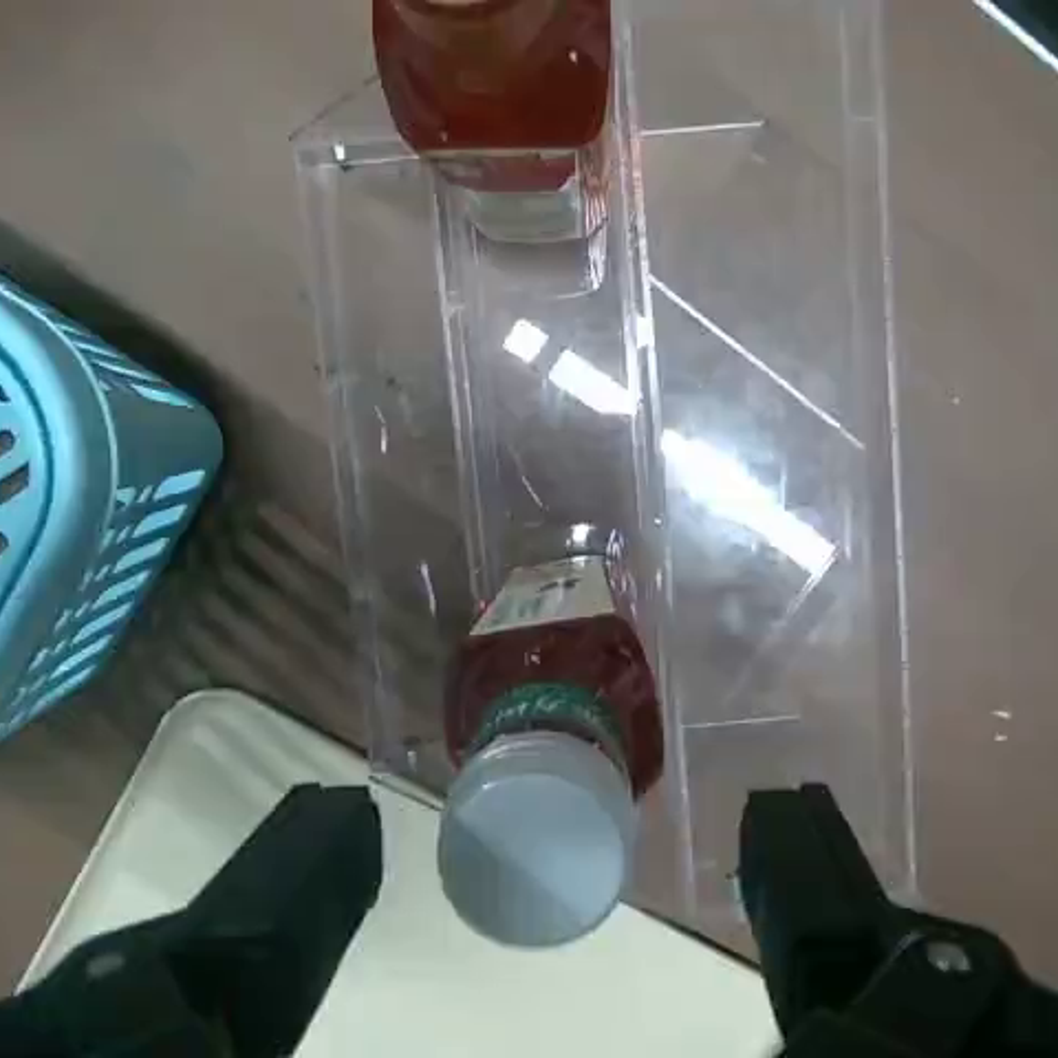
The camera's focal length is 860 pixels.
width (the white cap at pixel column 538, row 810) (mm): 37
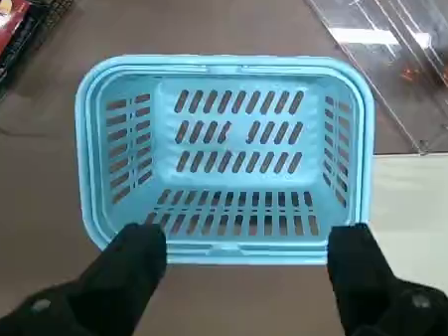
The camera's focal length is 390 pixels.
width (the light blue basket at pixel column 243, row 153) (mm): 319
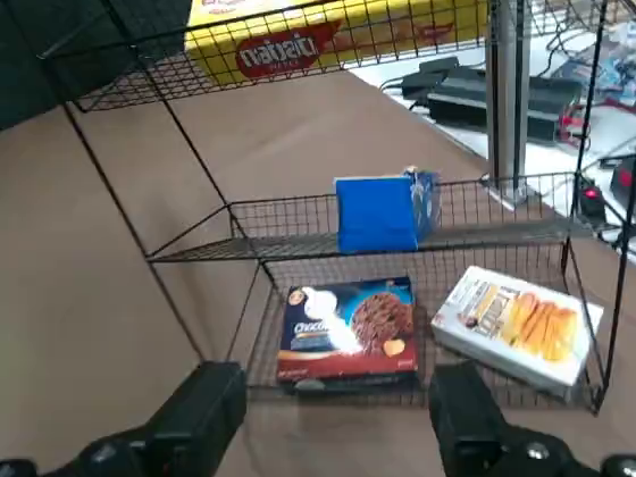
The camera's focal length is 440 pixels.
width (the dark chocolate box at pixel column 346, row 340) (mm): 151
